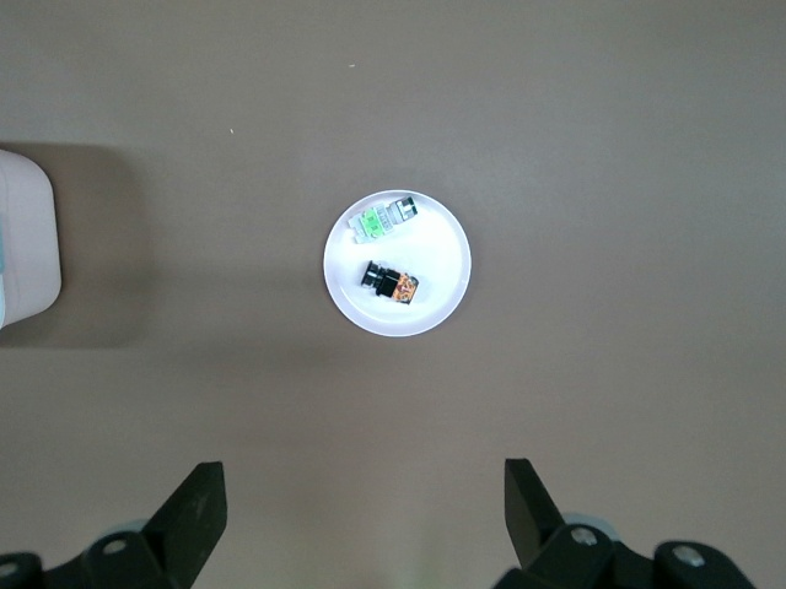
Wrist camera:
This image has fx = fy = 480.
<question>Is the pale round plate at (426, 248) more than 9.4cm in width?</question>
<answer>yes</answer>
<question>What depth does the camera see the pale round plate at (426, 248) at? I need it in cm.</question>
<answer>60.4</answer>
